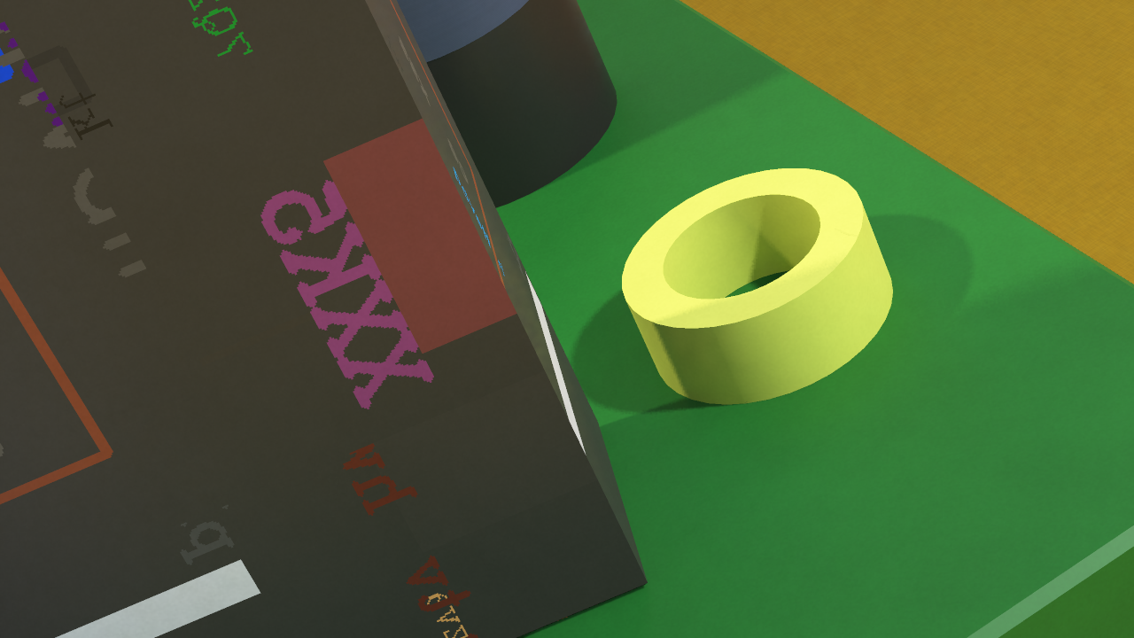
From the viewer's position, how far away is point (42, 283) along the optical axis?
0.42 meters

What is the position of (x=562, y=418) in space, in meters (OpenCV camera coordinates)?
(-0.001, 0.017, 0.454)

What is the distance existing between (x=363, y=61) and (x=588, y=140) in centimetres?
19.3

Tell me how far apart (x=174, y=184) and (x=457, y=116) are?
17.2 cm

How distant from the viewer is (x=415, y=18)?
0.57m

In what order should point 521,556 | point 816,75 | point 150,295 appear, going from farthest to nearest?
point 816,75
point 521,556
point 150,295

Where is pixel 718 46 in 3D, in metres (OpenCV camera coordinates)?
(0.035, -0.063, 0.619)

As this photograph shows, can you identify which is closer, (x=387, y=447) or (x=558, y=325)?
(x=387, y=447)

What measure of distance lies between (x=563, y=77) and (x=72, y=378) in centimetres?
18.9

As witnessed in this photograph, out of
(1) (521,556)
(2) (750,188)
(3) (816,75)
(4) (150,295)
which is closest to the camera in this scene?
(4) (150,295)

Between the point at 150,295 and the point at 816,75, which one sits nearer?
the point at 150,295

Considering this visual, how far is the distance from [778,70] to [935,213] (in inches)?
3.15

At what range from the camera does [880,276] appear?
51.1cm

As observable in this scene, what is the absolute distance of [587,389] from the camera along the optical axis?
0.53 meters

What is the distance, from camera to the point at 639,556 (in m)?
0.48

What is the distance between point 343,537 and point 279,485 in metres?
0.02

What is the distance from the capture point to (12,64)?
0.40 m

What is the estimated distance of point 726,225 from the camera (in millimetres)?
531

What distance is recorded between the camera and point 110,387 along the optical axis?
0.44m

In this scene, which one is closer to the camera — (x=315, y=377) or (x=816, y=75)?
(x=315, y=377)

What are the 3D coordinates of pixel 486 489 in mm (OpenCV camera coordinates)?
(-14, 29, 459)

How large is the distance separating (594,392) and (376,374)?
0.09 m

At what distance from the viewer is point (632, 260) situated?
1.723 ft
